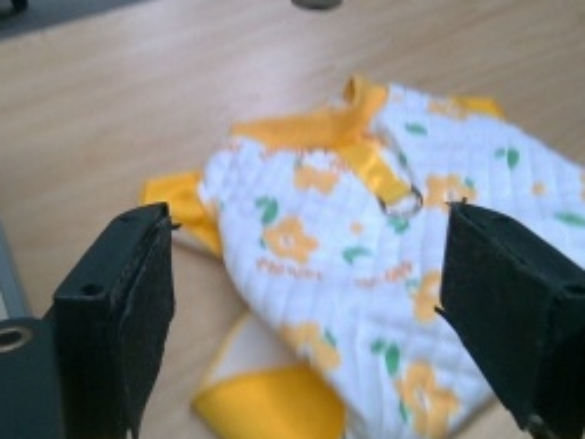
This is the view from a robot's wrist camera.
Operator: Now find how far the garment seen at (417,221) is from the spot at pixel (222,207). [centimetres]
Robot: It comes to 10.1 cm.
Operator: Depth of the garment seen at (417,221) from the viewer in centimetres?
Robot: Somewhere near 26.8 cm.
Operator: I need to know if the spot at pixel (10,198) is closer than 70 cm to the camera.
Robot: yes
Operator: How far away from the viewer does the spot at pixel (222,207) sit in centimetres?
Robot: Around 26.5 cm.
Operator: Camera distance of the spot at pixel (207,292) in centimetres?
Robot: 25.1 cm.
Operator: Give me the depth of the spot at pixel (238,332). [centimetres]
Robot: Around 23.5 cm.
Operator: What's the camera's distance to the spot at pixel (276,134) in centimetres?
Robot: The depth is 30.7 cm.
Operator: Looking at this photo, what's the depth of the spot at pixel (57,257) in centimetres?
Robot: 25.9 cm.
